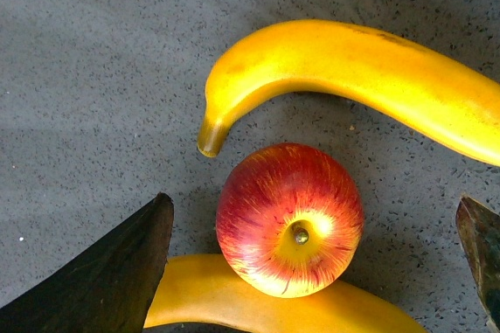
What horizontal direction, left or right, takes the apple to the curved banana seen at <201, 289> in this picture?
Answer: left
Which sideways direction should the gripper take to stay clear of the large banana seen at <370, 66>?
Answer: left
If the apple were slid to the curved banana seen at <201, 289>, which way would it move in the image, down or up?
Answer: down
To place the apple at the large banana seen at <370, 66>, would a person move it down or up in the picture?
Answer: up
